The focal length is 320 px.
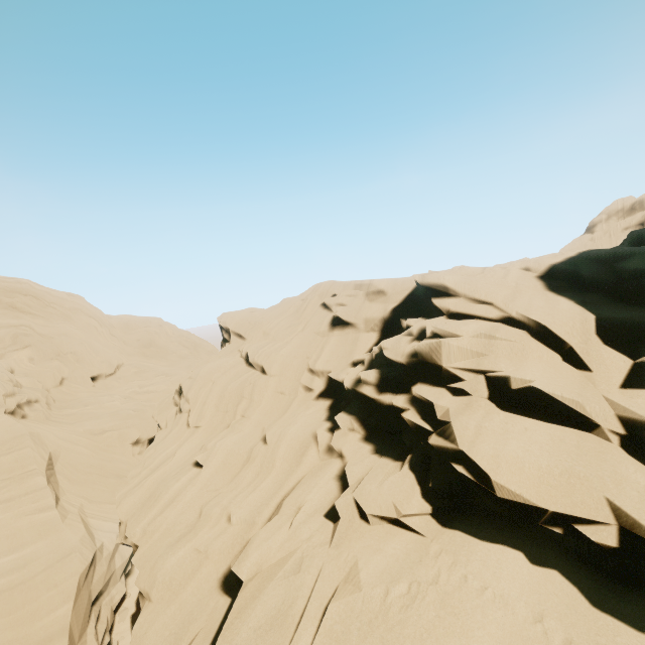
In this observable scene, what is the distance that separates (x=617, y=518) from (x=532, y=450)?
86 centimetres

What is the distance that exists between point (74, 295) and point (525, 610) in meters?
47.2

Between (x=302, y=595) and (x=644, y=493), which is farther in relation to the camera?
(x=302, y=595)

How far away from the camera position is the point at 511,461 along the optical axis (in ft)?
12.2

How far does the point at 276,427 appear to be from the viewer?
843cm

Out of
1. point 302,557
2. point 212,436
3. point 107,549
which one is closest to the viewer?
point 302,557

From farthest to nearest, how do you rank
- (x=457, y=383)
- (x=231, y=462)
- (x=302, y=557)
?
(x=231, y=462) > (x=457, y=383) > (x=302, y=557)

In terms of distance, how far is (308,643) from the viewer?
3.43m

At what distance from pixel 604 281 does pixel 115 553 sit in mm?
25908

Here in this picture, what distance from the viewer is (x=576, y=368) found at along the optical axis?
4.86m

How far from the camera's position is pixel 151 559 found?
6.23m

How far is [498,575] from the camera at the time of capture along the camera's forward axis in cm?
350

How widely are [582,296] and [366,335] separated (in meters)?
5.05

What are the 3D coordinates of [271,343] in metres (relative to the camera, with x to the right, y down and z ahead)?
(-1.91, 0.78, 12.10)

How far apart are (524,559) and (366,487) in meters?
2.05

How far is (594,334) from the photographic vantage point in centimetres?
495

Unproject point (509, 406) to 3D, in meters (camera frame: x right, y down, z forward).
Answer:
(2.72, 1.22, 4.69)

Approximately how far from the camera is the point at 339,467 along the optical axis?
619 centimetres

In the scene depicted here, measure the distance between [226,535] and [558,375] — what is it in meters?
6.41

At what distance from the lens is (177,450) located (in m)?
9.76

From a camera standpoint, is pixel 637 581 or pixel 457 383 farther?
pixel 457 383

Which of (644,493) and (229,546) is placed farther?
(229,546)

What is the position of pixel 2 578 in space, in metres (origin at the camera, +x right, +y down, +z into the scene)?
(-13.32, 10.67, 13.42)
